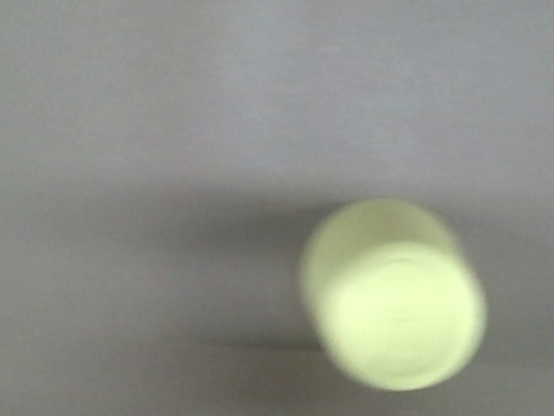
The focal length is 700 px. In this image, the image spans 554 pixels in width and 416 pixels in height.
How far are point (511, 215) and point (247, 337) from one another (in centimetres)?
13.9

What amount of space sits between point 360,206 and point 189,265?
0.09 metres

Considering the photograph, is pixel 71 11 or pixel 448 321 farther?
pixel 71 11

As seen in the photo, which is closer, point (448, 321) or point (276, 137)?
point (448, 321)

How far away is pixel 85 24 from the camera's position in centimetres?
32.8

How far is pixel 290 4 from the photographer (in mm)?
322

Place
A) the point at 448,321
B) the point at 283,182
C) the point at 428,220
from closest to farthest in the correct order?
the point at 448,321 < the point at 428,220 < the point at 283,182

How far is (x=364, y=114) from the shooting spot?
325mm

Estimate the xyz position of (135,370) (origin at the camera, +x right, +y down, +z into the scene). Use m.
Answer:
(-0.069, 0.079, 0.343)

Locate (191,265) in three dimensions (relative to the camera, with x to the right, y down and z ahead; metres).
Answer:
(-0.041, 0.028, 0.337)

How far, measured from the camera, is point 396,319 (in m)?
0.25

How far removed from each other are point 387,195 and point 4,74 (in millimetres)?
190

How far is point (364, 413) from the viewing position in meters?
0.34

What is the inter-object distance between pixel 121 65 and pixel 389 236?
152 millimetres

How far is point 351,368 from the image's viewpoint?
256 millimetres

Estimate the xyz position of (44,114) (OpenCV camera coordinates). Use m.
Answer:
(-0.110, -0.044, 0.333)

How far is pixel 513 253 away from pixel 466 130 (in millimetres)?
62

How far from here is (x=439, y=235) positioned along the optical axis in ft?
0.96

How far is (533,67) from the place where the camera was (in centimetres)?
31.8

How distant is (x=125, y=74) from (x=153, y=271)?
94 mm

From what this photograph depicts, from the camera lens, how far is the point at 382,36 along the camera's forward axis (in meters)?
0.32

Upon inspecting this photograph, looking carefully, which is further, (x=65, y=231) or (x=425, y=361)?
(x=65, y=231)

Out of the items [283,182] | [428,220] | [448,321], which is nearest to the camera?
[448,321]
